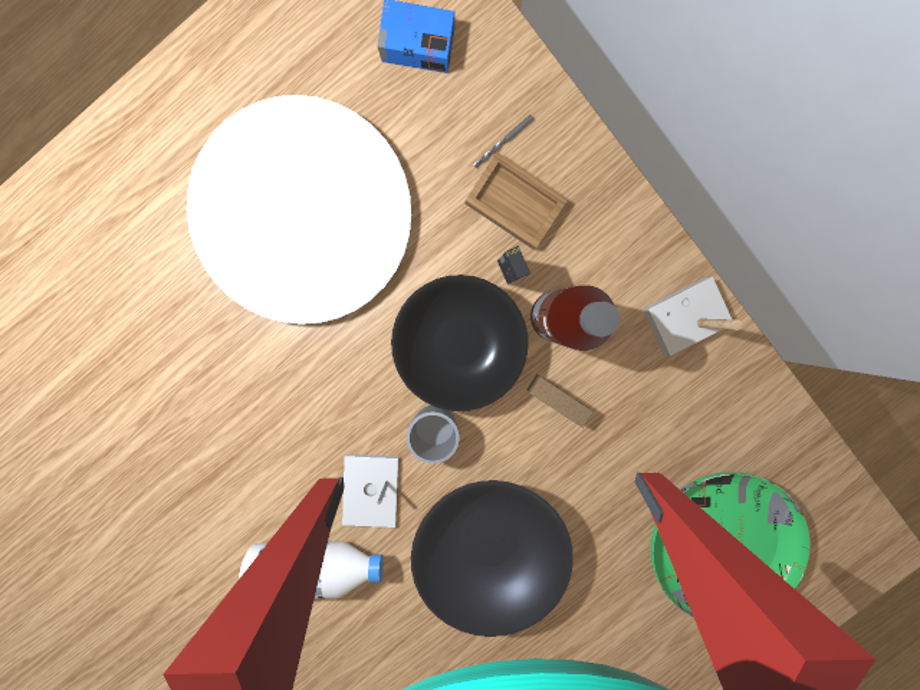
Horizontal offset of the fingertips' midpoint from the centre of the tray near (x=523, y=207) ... 18.9 cm
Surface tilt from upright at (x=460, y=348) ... 90 degrees
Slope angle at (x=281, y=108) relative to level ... 14 degrees
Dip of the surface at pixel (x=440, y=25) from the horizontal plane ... 0 degrees
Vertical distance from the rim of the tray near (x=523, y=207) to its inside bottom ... 0.9 cm
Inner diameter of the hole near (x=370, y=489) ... 1.7 cm
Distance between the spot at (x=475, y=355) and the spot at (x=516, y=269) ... 13.5 cm
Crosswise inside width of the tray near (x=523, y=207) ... 4.9 cm
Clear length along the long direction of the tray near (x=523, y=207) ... 8.3 cm
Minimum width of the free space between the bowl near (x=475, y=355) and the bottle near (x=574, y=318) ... 1.4 cm
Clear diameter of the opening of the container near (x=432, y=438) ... 5.3 cm
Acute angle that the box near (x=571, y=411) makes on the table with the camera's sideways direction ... 33 degrees
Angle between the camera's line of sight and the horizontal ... 85 degrees
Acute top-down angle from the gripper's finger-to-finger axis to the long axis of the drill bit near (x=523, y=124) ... 39 degrees
